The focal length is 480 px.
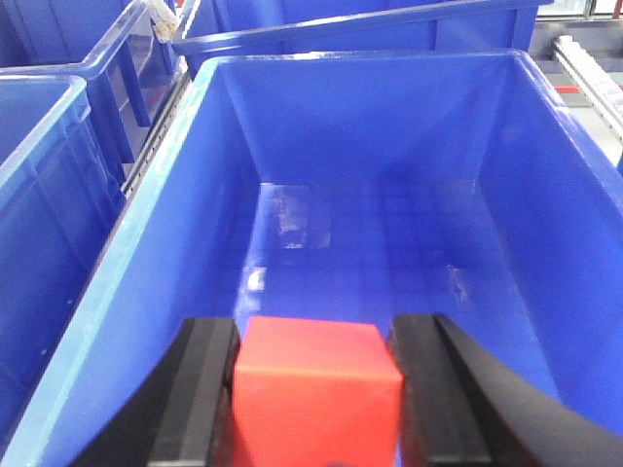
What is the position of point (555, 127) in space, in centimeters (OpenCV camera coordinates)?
(21.2, -7.8, 42.1)

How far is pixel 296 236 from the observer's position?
1.854ft

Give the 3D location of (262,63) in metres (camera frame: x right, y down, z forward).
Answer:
(-0.056, -0.176, 0.549)

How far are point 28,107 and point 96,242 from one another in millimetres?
170

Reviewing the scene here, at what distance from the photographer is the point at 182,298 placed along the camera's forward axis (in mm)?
408

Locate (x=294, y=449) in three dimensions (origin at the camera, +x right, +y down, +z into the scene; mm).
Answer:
(-3, 46, 95)

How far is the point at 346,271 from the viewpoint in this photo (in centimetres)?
51.8

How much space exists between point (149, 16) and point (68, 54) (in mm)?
304

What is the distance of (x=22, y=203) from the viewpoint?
0.42 metres

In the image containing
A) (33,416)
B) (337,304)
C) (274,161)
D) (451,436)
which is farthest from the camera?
(274,161)

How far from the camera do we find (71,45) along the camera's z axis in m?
0.95

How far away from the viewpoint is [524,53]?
0.53 metres

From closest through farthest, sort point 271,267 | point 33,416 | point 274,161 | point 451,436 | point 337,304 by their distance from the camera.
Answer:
1. point 451,436
2. point 33,416
3. point 337,304
4. point 271,267
5. point 274,161

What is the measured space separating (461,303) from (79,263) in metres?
0.39

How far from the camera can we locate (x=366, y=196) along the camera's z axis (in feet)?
2.02

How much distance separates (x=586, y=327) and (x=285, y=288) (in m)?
0.27

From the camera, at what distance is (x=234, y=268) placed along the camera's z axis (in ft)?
1.73

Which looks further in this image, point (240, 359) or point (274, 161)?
point (274, 161)

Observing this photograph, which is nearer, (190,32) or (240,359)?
(240,359)

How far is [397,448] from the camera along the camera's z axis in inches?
3.77

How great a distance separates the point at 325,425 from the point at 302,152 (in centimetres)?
53.9

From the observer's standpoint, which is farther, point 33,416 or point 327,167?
point 327,167

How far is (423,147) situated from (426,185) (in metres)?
0.05
